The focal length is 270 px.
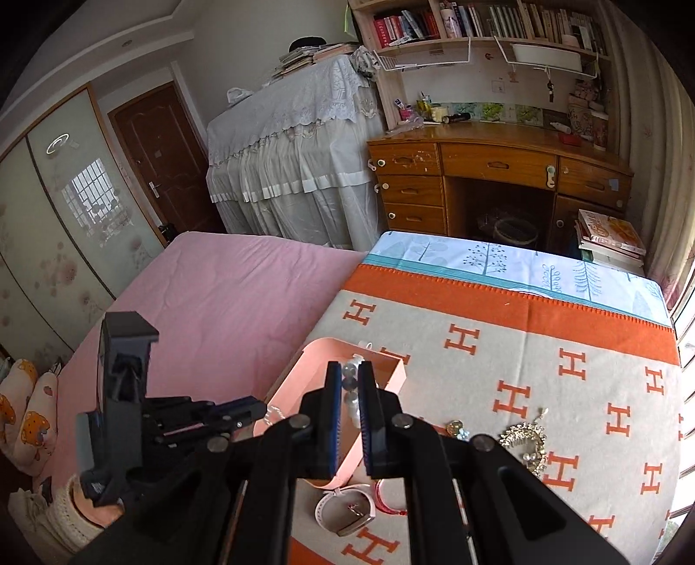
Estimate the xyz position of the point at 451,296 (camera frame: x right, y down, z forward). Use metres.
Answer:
(0.167, -0.005, 0.408)

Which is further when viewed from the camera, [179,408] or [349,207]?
[349,207]

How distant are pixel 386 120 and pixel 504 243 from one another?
88.1 cm

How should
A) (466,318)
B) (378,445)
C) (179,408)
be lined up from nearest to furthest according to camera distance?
1. (378,445)
2. (179,408)
3. (466,318)

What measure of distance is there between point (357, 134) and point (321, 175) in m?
0.287

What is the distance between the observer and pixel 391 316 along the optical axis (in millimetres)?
418

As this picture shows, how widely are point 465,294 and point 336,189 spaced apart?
1.080 m

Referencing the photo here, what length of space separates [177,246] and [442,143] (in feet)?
5.326

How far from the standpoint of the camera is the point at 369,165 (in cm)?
116.0

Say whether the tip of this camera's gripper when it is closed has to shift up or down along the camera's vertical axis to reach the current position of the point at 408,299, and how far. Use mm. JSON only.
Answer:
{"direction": "up", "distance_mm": 37}

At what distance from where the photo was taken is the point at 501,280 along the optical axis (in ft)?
1.312

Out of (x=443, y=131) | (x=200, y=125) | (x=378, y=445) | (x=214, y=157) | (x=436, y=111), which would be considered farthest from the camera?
(x=200, y=125)

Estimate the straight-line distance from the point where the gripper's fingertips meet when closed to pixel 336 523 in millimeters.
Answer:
235

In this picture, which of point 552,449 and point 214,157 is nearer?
point 552,449

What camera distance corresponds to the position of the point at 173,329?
80.9 centimetres

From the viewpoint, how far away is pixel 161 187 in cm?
223.9

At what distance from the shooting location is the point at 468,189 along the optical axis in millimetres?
1197

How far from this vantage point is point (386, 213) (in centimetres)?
133.8

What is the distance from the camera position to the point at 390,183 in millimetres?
1184

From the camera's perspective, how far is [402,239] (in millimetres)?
557

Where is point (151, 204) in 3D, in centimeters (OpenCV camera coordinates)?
(-217.8, -105.2, 220.6)

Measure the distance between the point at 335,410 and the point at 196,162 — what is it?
3.446m

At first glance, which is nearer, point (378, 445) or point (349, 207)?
point (378, 445)

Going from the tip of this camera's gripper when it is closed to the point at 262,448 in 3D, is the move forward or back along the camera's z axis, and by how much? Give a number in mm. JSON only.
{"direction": "back", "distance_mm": 65}

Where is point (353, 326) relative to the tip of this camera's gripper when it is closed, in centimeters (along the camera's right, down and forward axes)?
(0.6, 0.7, 29.6)

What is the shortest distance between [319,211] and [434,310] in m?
1.187

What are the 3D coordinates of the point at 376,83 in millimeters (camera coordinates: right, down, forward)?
(142, -1109, 1024)
